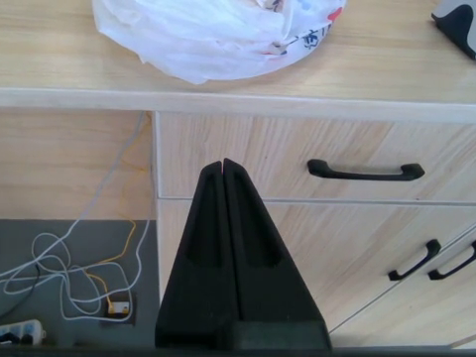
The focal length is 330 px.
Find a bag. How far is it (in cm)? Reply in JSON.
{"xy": [206, 40], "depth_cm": 25.7}
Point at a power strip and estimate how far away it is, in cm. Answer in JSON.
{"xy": [28, 327], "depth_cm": 98.1}
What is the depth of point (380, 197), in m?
0.394
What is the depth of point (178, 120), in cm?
29.5
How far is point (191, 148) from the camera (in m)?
0.322
